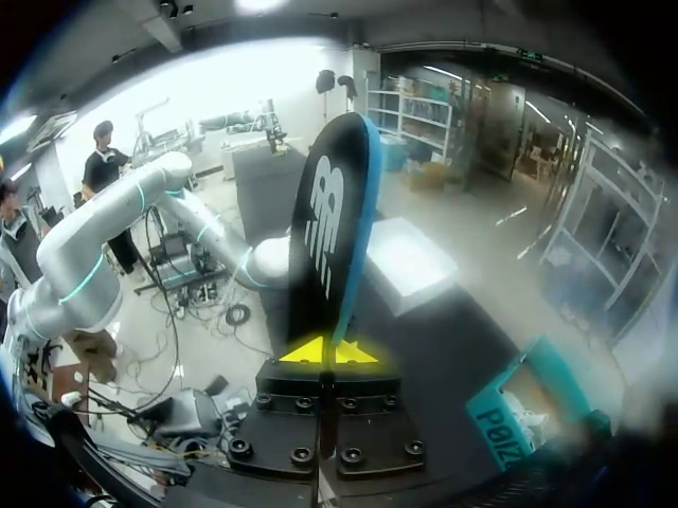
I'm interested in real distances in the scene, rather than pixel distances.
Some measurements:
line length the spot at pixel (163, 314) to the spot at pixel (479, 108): 467 cm
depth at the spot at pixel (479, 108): 226 cm
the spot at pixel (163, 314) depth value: 153 cm
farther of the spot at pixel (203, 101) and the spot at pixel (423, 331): The spot at pixel (203, 101)
